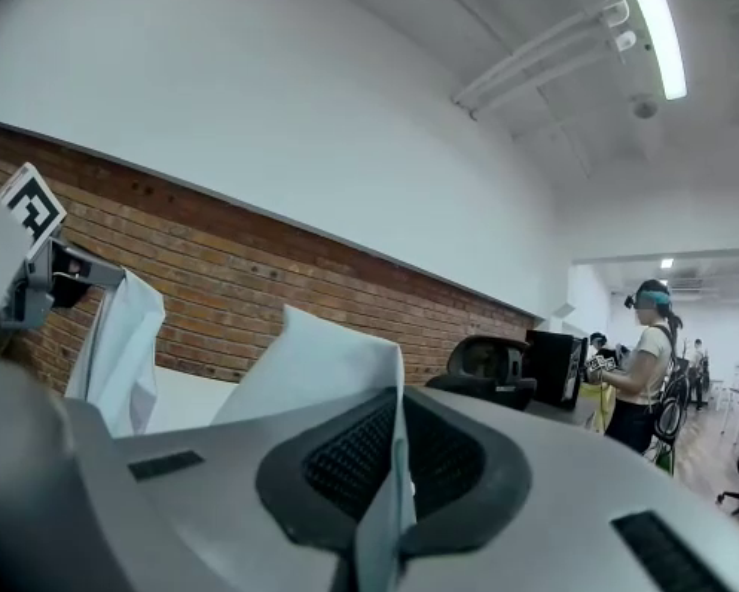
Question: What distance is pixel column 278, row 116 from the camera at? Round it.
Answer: 78 cm

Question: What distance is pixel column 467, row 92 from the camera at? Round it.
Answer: 112 cm

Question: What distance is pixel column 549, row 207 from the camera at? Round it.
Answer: 196 cm

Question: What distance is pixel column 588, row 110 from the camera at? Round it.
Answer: 94 cm

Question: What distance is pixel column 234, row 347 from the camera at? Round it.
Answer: 91 cm

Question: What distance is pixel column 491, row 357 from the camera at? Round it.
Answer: 67 cm

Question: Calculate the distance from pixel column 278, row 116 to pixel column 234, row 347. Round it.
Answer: 100 cm

